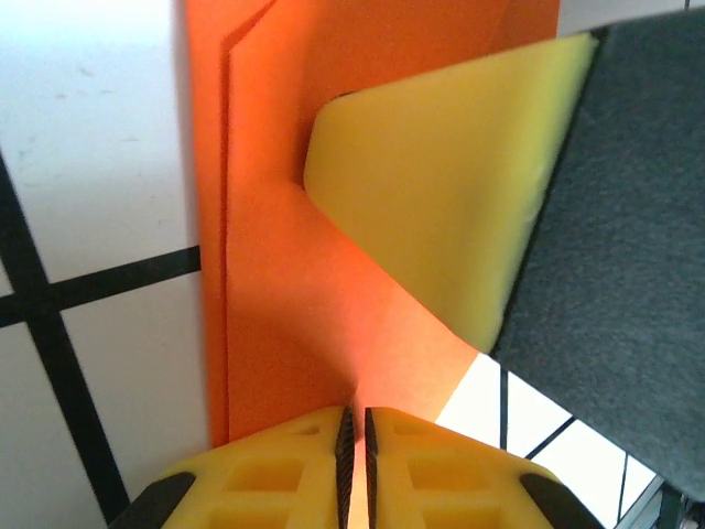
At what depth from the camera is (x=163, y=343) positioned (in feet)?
0.222

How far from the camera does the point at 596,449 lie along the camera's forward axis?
187mm

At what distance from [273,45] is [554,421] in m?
0.153

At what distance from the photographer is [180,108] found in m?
0.062

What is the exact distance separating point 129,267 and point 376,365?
0.054 meters

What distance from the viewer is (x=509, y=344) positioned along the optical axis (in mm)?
49

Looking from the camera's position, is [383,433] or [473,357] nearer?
[383,433]

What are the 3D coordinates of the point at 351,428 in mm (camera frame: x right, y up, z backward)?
(0, -32, -85)

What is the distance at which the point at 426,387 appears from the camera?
0.106 meters

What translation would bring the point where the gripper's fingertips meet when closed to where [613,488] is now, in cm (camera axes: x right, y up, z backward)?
(12.7, -7.4, -11.8)

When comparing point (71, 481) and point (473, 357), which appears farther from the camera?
point (473, 357)

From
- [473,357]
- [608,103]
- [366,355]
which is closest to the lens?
[608,103]

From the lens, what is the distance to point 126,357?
0.065 meters

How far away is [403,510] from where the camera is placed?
0.056m

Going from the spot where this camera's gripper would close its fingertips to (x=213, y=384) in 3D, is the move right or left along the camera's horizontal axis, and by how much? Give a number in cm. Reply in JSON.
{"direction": "left", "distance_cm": 2.5}

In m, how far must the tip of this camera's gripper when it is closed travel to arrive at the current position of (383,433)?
0.018

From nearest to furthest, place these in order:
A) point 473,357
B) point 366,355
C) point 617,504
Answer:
point 366,355 < point 473,357 < point 617,504

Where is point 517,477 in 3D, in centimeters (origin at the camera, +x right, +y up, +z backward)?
(2.4, -3.0, -6.3)

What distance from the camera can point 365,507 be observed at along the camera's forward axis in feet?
0.330

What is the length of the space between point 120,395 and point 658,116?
0.075 meters

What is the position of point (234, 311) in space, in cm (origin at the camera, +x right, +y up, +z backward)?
(-1.9, -0.7, -7.2)

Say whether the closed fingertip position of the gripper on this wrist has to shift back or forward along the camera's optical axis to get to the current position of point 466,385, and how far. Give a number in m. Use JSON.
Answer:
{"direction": "forward", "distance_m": 0.025}

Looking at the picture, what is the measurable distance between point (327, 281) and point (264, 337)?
1.6 centimetres

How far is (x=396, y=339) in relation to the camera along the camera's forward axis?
9.6 centimetres

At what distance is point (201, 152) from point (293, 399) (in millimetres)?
48

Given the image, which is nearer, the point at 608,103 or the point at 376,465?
the point at 608,103
